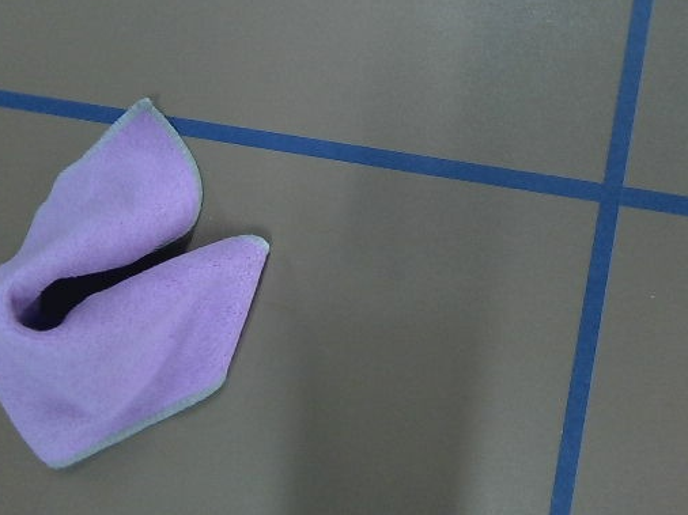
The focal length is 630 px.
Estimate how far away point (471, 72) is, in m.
0.340
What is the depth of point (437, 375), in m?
0.326
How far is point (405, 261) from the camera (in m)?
0.335
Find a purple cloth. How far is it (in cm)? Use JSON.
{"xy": [142, 349], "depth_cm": 30.7}
